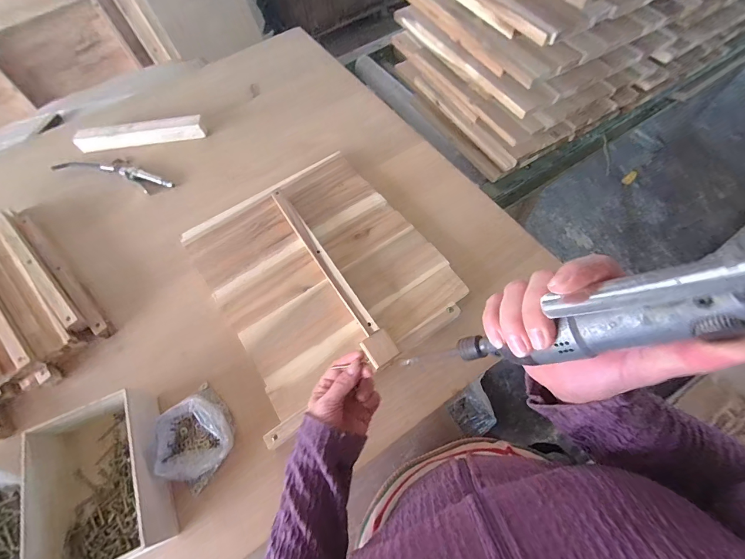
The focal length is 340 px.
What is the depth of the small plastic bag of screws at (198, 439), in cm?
46.8
